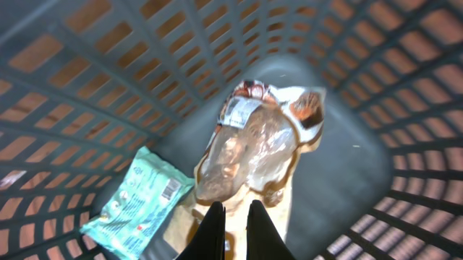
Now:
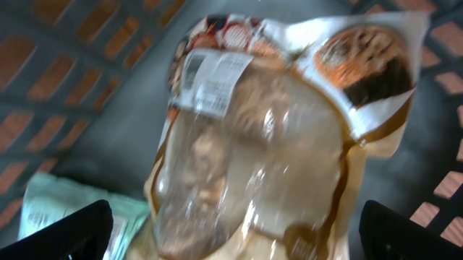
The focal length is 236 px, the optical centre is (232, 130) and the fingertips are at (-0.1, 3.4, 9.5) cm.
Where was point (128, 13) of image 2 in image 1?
[214, 75]
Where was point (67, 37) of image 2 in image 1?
[189, 83]
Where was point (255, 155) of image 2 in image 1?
[255, 149]
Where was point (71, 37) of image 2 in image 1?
[190, 83]
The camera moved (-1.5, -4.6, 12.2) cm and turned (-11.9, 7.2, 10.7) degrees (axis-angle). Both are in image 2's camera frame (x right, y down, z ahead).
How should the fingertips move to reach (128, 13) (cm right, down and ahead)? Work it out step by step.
Match in image 1: (214, 75)
Lens distortion: small
Without the rotation = (214, 75) rotated by (11.9, -7.2, -10.7) degrees = (165, 26)
Disparity in x = 165 - 128 = 37 px
Pixels from centre = 165 - 232 = -67 px
Depth = (focal length × move right - pixels from centre × move ahead) / disparity = (236 × (-1.5) - (-67) × 12.2) / 37 = (-354 - (-817.4)) / 37 = 463.4 / 37 = 12.5 cm
Right of the camera = (x - centre x) × depth / focal length = (128 - 232) × 12.5 / 236 = -5.5 cm
Down from the camera = (y - centre y) × depth / focal length = (13 - 130) × 12.5 / 236 = -6.2 cm
Offset = (right, down, depth) - fingertips = (-5.5, -6.2, 12.5) - (-0.1, 3.4, 9.5) = (-5.4, -9.6, 3.0) cm
Would the fingertips close on that exact spot? no
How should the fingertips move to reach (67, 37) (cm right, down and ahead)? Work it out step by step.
Match in image 1: (189, 83)
Lens distortion: small
Without the rotation = (189, 83) rotated by (11.9, -7.2, -10.7) degrees = (140, 40)
Disparity in x = 140 - 67 = 73 px
Pixels from centre = 140 - 232 = -92 px
Depth = (focal length × move right - pixels from centre × move ahead) / disparity = (236 × (-1.5) - (-92) × 12.2) / 73 = (-354 - (-1122.4)) / 73 = 768.4 / 73 = 10.5 cm
Right of the camera ≈ -7.5 cm
Down from the camera ≈ -4.2 cm
Offset = (right, down, depth) - fingertips = (-7.5, -4.2, 10.5) - (-0.1, 3.4, 9.5) = (-7.4, -7.6, 1.0) cm
Would the fingertips close on that exact spot? no
